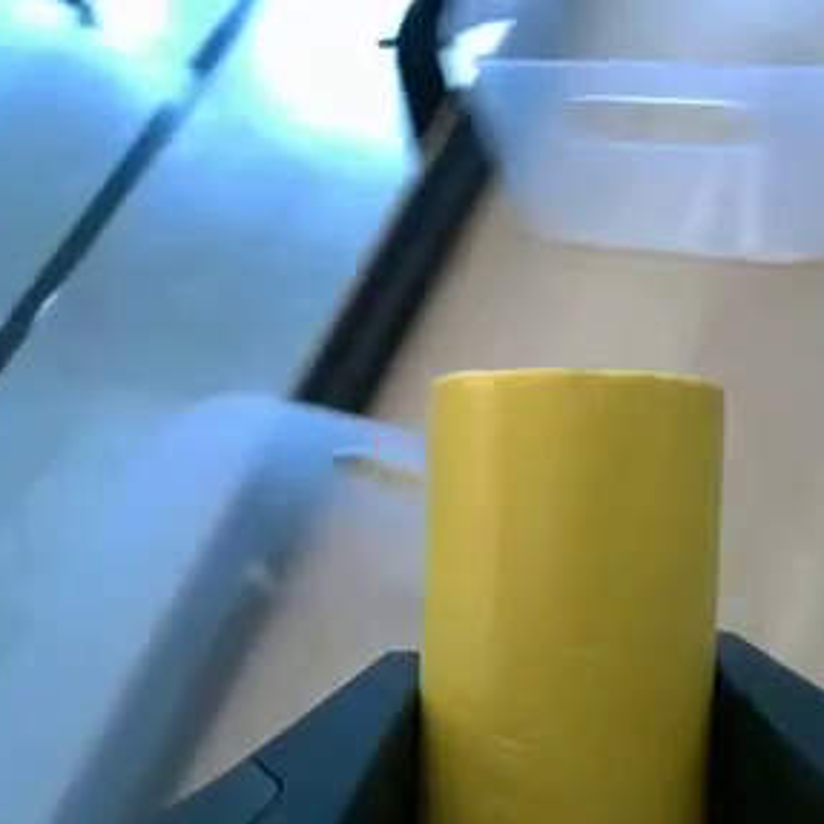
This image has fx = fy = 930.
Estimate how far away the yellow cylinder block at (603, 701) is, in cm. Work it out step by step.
Physical size ~ 2.8 cm
Edges: (421, 695), (711, 706)
Apparent size = sqrt((711 - 421)**2 + (706 - 695)**2) = 290 px
Depth = focal length * physical size / apparent size = 930 * 2.8 / 290 = 9.0 cm
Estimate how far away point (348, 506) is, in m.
0.31
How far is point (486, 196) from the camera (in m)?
0.37
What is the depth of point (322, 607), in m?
0.29
